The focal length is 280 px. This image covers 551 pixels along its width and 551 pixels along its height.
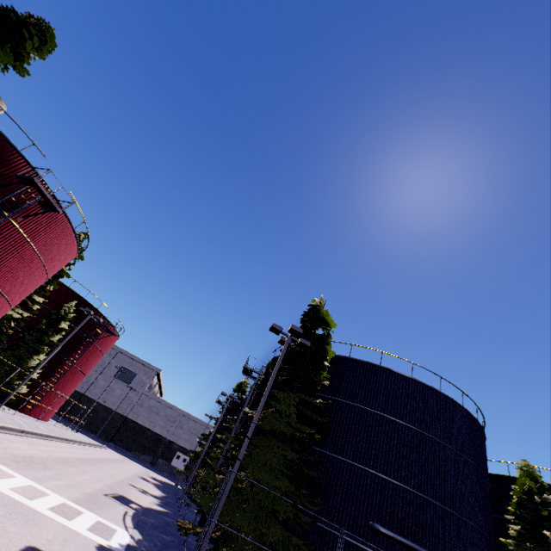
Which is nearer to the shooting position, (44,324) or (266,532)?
(266,532)

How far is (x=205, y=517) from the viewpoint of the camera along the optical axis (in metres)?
17.7

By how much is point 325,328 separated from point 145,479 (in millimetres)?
27786

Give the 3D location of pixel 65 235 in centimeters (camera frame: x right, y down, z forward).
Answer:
(-1603, -306, 2106)

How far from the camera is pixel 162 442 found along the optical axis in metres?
59.4

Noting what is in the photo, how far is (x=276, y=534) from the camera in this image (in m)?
11.2

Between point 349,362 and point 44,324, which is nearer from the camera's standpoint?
point 349,362

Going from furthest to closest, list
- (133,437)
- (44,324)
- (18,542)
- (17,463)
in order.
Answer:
(133,437) → (44,324) → (17,463) → (18,542)

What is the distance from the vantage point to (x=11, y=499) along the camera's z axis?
814 centimetres

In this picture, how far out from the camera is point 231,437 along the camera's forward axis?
1321cm

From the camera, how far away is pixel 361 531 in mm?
13305

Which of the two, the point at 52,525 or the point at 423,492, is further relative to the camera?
the point at 423,492

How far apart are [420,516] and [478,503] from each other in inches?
189

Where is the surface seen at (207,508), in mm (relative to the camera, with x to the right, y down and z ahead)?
(-2790, 9615, 11375)

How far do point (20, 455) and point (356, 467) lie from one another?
55.8 feet

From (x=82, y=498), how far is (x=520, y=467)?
97.2 feet

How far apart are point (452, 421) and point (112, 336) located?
1560 inches

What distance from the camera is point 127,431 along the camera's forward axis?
194ft

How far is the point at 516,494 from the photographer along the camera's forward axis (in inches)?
712

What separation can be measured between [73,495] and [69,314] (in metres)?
22.9

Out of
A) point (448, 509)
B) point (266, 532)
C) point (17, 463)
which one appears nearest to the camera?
point (266, 532)

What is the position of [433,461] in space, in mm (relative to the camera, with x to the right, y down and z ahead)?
(8933, 10491, 15578)

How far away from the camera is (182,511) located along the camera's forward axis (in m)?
21.0
